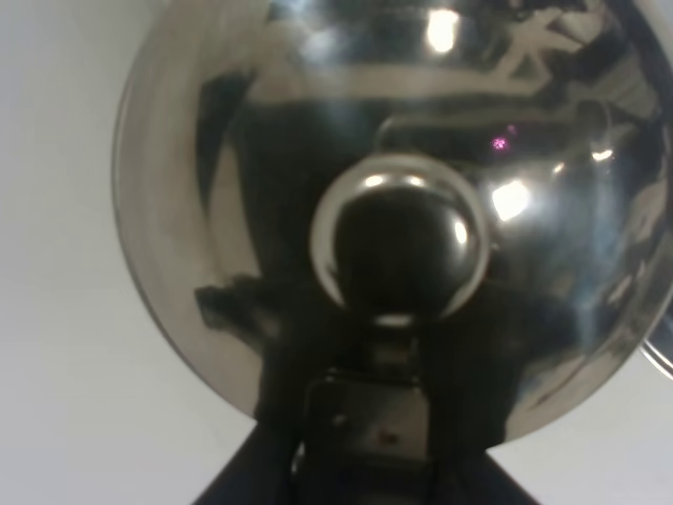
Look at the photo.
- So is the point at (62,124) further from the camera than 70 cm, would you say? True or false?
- false
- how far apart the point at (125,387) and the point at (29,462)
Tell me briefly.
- Best guess: 5.3 cm.
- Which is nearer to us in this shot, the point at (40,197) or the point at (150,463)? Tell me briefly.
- The point at (40,197), I think.
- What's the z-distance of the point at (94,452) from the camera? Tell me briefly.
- It's roughly 32.1 cm from the lens.
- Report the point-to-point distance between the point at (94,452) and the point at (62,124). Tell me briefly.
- Around 16.0 cm, point to point.
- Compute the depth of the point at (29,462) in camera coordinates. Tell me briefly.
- Close to 30.0 cm.
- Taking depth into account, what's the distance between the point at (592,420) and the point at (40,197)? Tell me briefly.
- They're about 26.6 cm apart.
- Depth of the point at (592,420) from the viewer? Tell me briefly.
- Roughly 28.1 cm from the viewpoint.
